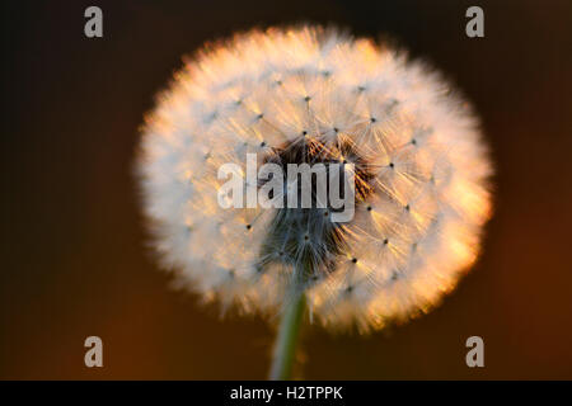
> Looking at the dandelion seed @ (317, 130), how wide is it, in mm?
Maybe 44 millimetres.
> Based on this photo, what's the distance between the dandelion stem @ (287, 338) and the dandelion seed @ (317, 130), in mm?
Roughly 27 millimetres.
